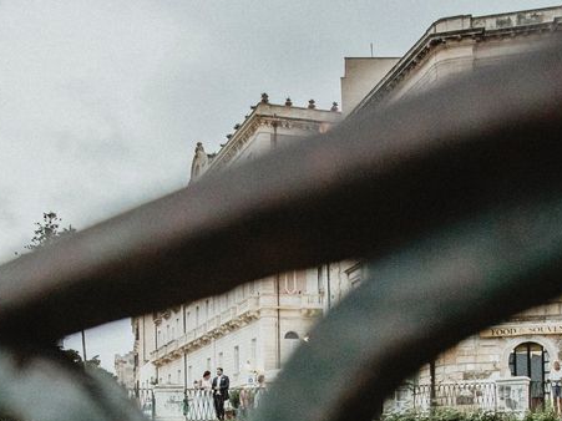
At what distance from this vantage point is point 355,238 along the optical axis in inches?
17.6

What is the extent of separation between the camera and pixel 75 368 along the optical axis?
1.95ft

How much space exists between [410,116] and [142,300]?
184mm

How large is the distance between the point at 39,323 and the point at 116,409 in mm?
64

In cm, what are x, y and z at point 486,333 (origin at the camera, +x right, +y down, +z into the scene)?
(9, 5, 45)

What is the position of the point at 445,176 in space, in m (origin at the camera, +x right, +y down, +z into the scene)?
(0.07, -0.01, 0.42)

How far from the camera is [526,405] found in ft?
60.2

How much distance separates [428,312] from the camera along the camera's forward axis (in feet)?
1.40

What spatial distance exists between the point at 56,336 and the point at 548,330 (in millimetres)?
24565

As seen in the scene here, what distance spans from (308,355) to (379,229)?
7 cm

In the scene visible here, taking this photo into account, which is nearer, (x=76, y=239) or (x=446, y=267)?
(x=446, y=267)

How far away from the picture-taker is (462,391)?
1934cm

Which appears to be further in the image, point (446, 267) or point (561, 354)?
point (561, 354)

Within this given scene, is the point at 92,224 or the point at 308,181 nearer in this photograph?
the point at 308,181

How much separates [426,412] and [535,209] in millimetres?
18465

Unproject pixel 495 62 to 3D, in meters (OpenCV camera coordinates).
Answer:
(0.08, -0.06, 0.40)

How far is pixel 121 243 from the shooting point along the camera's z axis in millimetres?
506

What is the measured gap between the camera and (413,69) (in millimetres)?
28478

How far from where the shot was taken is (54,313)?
557mm

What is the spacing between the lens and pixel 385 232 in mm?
444

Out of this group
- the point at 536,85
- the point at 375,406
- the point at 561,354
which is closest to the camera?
the point at 536,85

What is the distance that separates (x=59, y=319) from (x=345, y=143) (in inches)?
8.6

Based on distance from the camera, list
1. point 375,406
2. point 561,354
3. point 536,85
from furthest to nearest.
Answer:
point 561,354, point 375,406, point 536,85
